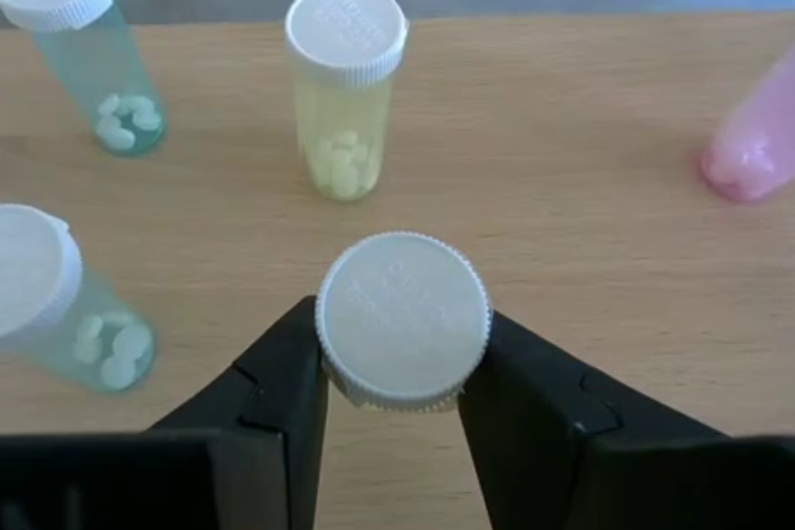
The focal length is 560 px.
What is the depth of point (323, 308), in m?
0.088
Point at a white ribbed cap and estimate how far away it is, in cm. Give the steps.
Pixel: (405, 304)
Edge pixels: (399, 409), (408, 232)
Size in the image = sqrt((408 - 399)^2 + (409 - 232)^2) = 177 px
Physical size: about 2.7 cm
Depth = focal length * physical size / size in the image = 560 * 2.7 / 177 = 8.5 cm
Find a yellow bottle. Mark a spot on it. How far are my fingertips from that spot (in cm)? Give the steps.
Where the fingertips would meet: at (390, 329), depth: about 11.0 cm
Yellow bottle: at (346, 23), depth: about 12.4 cm
Forward = object depth - fingertip depth = 12.4 - 11.0 = 1.4 cm
Right of the fingertips: about -0.8 cm
Down from the fingertips: about -6.5 cm
Straight-line distance = sqrt(forward^2 + right^2 + down^2) = sqrt(1.4^2 + (-0.8)^2 + (-6.5)^2) = 6.7 cm
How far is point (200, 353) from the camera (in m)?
0.152
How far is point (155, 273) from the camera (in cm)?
16.2
